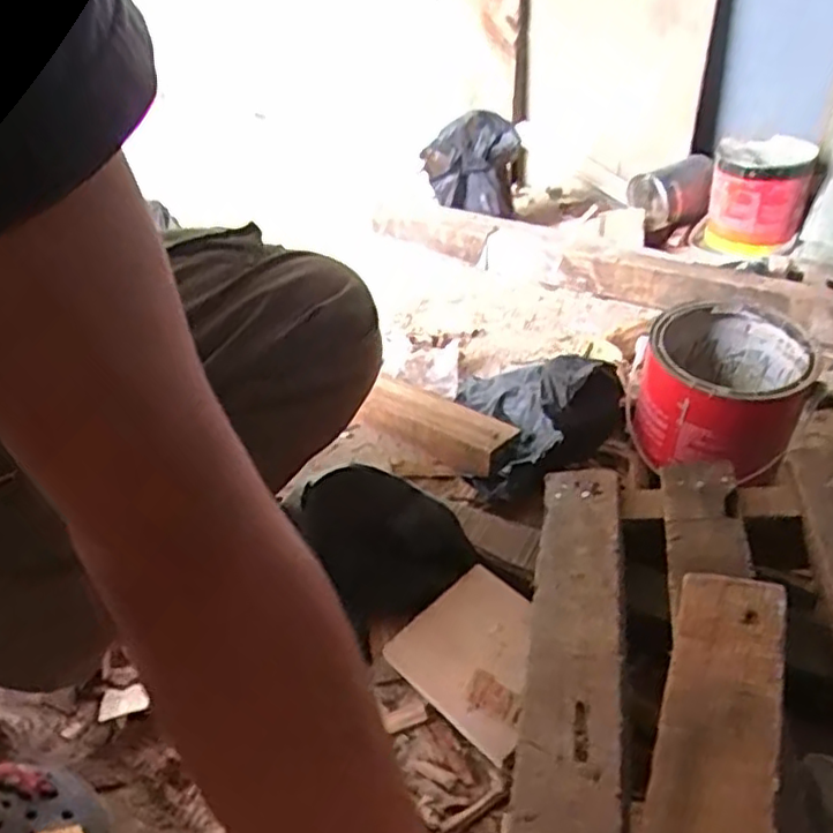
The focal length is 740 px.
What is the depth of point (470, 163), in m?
1.24
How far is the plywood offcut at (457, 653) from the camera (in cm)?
58.2
